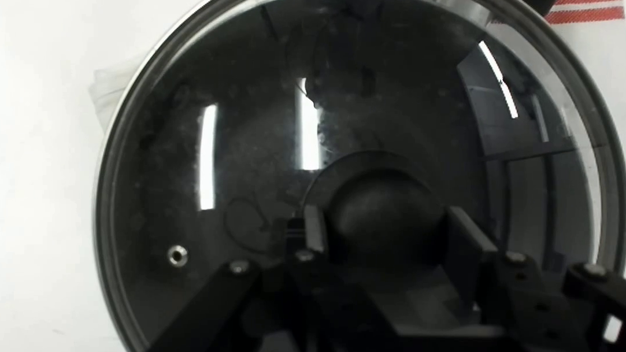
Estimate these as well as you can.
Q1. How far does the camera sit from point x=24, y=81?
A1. about 30.4 centimetres

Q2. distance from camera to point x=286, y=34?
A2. about 20.2 centimetres

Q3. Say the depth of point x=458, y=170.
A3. about 20.9 centimetres

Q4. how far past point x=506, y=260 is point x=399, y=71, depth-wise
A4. about 8.0 centimetres

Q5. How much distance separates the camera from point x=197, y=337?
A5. about 9.2 centimetres

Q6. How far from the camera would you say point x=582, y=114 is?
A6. about 20.6 centimetres

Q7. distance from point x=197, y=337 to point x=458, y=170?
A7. about 15.7 centimetres

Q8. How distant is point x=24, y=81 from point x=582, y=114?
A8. about 35.3 centimetres

